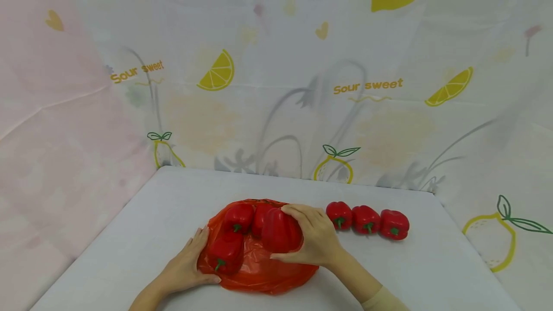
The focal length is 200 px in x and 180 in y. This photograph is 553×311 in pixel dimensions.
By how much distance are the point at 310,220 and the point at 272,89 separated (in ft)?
1.22

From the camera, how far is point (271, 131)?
612 mm

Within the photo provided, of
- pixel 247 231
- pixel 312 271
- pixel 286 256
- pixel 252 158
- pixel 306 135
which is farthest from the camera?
pixel 252 158

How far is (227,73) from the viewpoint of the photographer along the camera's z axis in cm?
51.0

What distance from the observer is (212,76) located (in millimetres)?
512

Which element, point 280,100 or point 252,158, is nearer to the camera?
point 280,100

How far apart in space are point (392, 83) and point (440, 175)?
408 millimetres

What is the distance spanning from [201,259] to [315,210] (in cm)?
28.8

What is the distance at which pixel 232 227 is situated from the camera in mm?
502

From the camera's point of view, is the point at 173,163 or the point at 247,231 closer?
the point at 247,231

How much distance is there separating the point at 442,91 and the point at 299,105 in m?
0.35

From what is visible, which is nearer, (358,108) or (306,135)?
(358,108)

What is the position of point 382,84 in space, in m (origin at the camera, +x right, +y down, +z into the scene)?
(0.246, -0.193, 0.496)

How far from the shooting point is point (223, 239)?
464 mm

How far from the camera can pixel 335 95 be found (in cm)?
53.5

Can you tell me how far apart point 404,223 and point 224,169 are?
568 mm

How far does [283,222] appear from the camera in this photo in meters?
0.37

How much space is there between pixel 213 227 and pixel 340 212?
1.085 feet

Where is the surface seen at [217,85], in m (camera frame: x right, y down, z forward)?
(-0.166, -0.202, 0.527)

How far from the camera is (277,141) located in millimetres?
635

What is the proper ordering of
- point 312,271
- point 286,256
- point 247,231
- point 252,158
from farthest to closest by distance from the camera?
1. point 252,158
2. point 247,231
3. point 312,271
4. point 286,256

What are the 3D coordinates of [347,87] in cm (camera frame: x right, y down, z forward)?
(16.8, -19.3, 52.0)

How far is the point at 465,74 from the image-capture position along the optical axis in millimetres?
478
